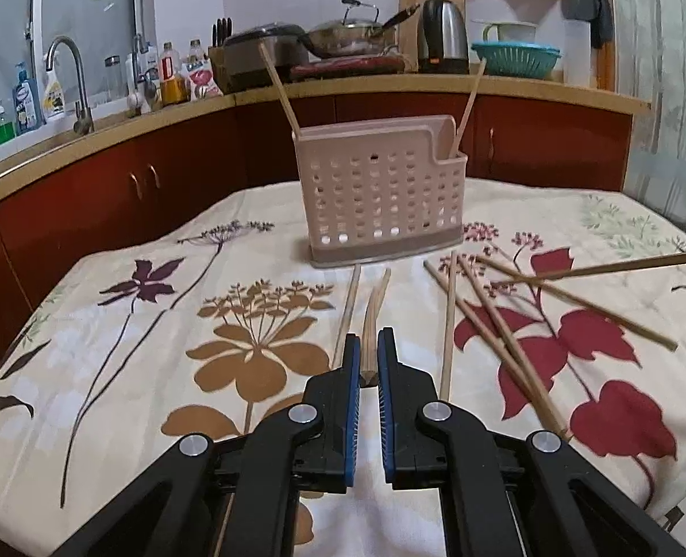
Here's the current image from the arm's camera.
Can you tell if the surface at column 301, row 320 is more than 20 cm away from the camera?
Yes
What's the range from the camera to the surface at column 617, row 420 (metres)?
0.178 m
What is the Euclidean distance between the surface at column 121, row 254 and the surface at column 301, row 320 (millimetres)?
369 mm
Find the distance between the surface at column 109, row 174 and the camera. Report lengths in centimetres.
66.2 cm
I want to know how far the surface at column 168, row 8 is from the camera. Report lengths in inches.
42.5 in
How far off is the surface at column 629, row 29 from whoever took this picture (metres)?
0.792 m
